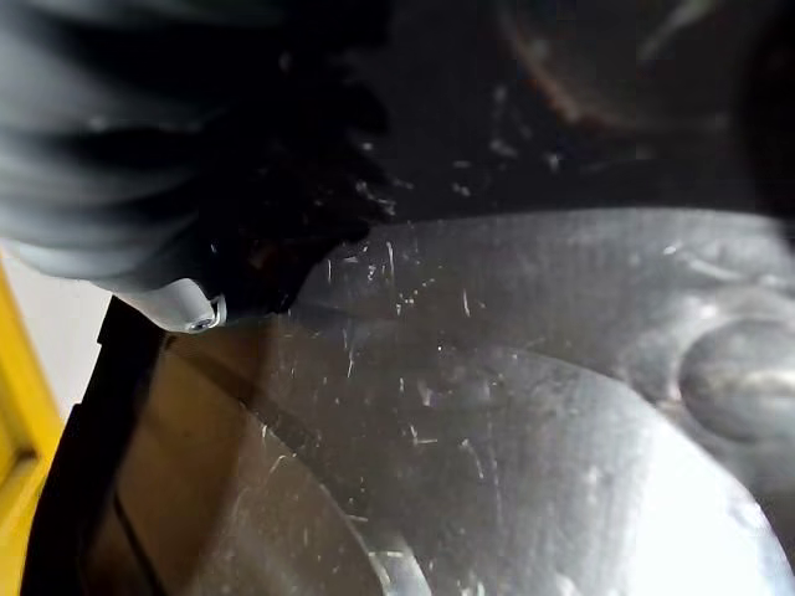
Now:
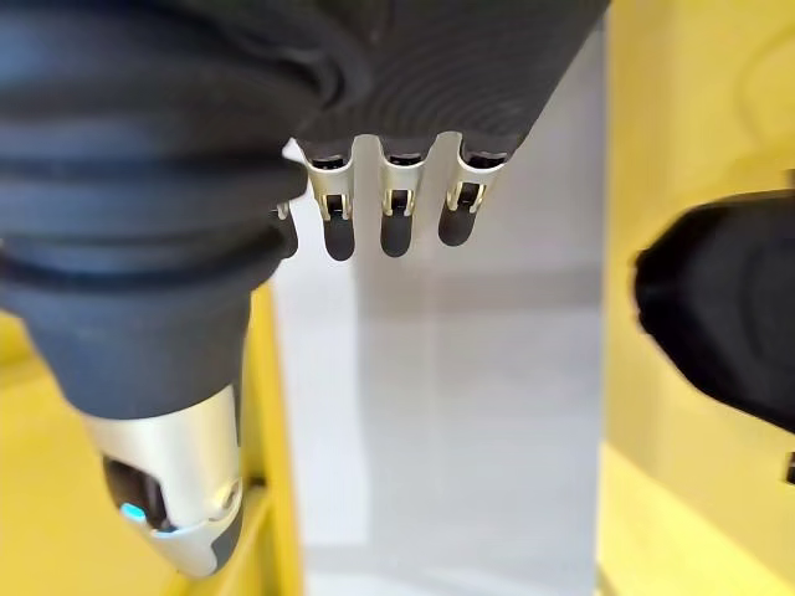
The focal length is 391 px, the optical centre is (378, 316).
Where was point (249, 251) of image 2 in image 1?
on the gripper
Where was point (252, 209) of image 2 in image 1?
on the gripper
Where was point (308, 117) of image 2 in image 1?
on the gripper
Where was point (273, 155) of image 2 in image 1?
on the gripper
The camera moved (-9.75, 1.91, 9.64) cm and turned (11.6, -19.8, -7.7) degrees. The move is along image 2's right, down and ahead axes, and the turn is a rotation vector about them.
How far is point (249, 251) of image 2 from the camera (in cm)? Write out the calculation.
In image 1: it moves with the camera, so can't triangulate
Depth by eye ~ 7.5 cm
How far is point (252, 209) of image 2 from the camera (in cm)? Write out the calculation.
In image 1: it moves with the camera, so can't triangulate
Depth by eye ~ 6.7 cm
